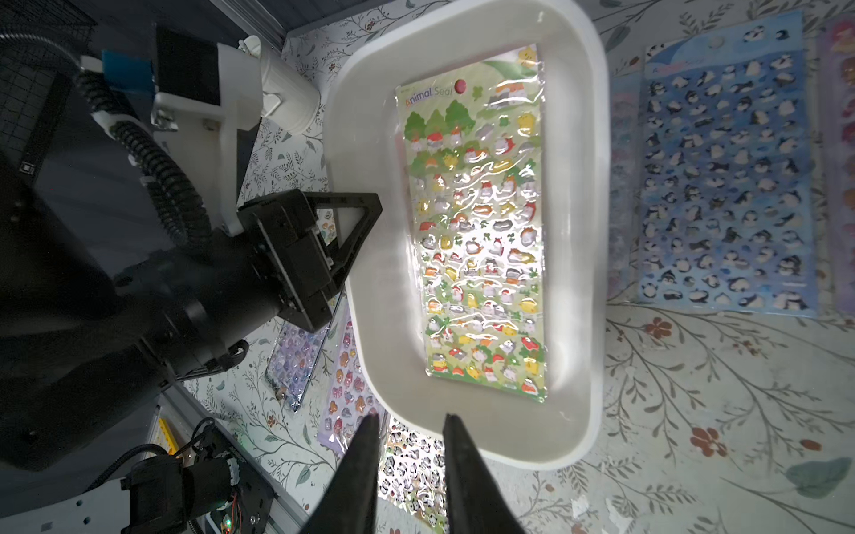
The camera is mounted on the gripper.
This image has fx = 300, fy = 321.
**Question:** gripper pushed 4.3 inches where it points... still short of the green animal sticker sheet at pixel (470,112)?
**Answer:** yes

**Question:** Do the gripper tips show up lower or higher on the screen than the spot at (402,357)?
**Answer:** lower

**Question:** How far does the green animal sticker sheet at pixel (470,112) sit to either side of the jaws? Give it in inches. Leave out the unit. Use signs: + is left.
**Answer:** -1.3

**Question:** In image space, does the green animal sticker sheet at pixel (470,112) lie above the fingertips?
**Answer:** yes

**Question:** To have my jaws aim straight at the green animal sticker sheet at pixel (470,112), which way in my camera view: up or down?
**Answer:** up

